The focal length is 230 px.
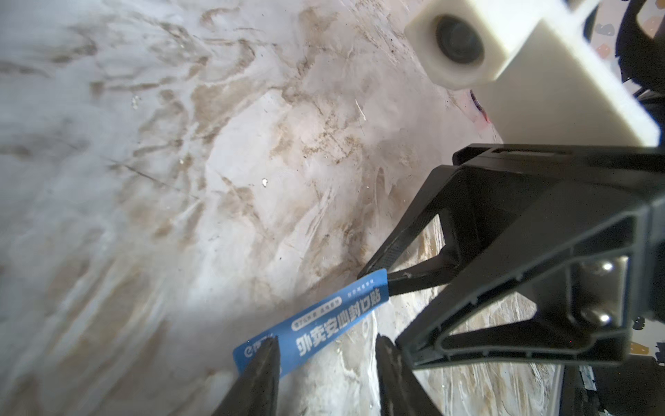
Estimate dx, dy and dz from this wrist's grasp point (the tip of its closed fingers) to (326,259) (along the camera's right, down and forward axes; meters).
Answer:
(-0.001, -0.028, 0.031)

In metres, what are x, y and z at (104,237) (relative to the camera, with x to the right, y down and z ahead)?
(-0.075, 0.006, 0.077)

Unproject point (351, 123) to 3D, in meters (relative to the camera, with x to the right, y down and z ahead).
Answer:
(0.017, -0.065, 0.173)

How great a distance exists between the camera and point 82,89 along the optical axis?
86mm

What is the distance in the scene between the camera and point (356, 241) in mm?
143

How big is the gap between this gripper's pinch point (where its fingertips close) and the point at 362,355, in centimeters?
3.7

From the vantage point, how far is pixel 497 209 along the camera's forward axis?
11.4 centimetres

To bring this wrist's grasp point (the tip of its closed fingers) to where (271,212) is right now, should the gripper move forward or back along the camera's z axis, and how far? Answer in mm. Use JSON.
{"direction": "forward", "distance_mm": 20}

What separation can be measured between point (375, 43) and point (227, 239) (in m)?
0.237

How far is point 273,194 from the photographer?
11.9cm

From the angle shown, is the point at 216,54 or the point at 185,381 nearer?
the point at 185,381

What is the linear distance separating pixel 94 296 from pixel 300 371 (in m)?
0.079

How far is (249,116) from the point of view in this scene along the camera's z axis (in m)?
0.124

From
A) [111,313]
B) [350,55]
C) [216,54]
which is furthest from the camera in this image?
[350,55]

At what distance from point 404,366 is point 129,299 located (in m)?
0.092

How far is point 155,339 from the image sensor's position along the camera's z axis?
78 mm

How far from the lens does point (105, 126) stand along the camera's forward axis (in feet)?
0.283

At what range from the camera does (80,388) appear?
0.066 meters

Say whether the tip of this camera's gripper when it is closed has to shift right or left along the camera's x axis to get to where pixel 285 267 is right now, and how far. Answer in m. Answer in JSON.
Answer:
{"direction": "left", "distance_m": 0.021}

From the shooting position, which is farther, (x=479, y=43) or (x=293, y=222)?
(x=293, y=222)

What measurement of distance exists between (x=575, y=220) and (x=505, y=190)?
0.038 meters

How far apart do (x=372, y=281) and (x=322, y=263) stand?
0.027 m

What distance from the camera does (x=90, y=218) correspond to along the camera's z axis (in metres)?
0.077

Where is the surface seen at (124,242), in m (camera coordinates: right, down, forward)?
(-0.071, 0.008, 0.080)

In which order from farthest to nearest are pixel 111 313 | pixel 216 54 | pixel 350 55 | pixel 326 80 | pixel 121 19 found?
pixel 350 55, pixel 326 80, pixel 216 54, pixel 121 19, pixel 111 313

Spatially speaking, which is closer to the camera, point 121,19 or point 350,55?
point 121,19

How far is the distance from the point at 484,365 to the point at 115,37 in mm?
294
